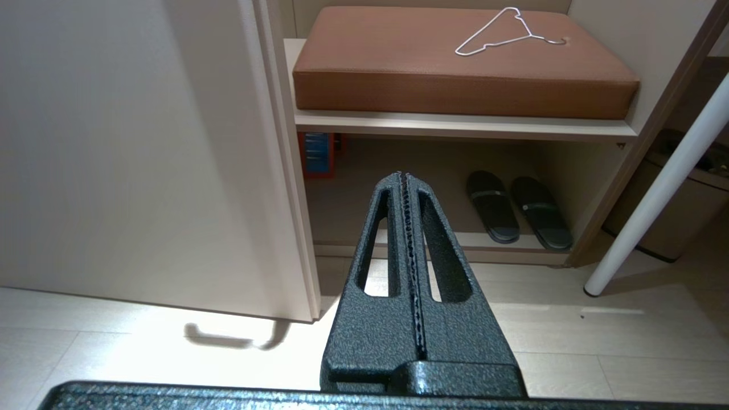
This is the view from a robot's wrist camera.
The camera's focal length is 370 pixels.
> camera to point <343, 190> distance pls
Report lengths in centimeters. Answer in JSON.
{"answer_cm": 115}
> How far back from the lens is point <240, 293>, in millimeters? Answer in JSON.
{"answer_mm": 846}
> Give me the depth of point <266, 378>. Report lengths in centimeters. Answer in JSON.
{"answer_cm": 81}
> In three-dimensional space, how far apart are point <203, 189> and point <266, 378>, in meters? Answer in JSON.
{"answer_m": 0.45}
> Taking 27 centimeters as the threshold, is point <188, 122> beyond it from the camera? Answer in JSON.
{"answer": true}
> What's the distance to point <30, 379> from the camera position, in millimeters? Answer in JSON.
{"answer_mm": 809}
